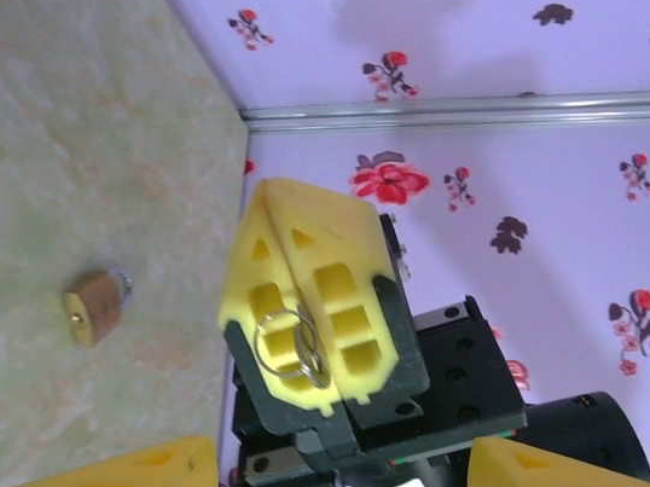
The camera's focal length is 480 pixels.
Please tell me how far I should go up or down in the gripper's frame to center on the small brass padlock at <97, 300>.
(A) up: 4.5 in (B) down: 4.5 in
(B)
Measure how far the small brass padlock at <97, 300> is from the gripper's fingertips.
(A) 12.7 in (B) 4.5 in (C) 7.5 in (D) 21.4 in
(A)
